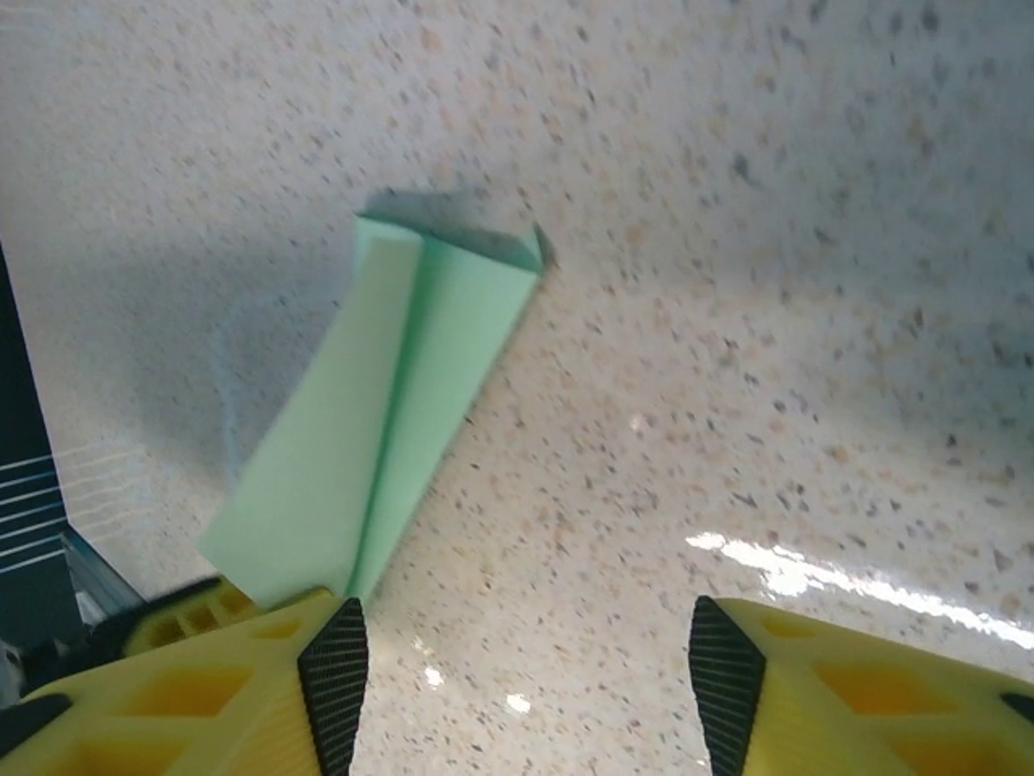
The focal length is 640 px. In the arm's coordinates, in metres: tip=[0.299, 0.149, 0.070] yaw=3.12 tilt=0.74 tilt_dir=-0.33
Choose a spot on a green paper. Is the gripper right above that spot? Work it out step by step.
Green paper: at (335, 480)
Spot straight below the gripper: (721, 493)
Gap right in the image ≈ -0.120 m
Gap up in the image ≈ -0.021 m (measured in the arm's xy plane; from this camera angle, the point appears above the landing spot)
Image right, in the arm's axes = (cos(yaw), sin(yaw)) = (cos(3.12), sin(3.12)) = (-1.000, 0.022)
Image up, in the arm's axes = (-sin(yaw), cos(yaw)) = (-0.022, -1.000)
Move = gap right × image right + gap up × image up = -0.120 × (-1.000, 0.022) + (-0.021) × (-0.022, -1.000) = (0.120, 0.018) m
Target = tip + move = (0.299, 0.149) + (0.120, 0.018) = (0.419, 0.167) m
Distance to move = √(0.120² + 0.018²) = 0.121 m
Lined up (within 0.02 m)? 0.121 ≥ 0.02, so no
